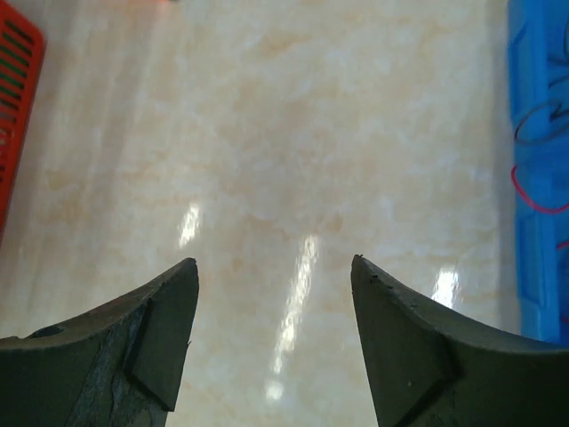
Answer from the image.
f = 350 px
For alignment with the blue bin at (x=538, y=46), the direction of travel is right.
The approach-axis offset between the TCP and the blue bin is 20 cm.
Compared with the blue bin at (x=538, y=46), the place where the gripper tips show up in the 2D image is lower.
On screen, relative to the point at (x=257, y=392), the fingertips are higher.
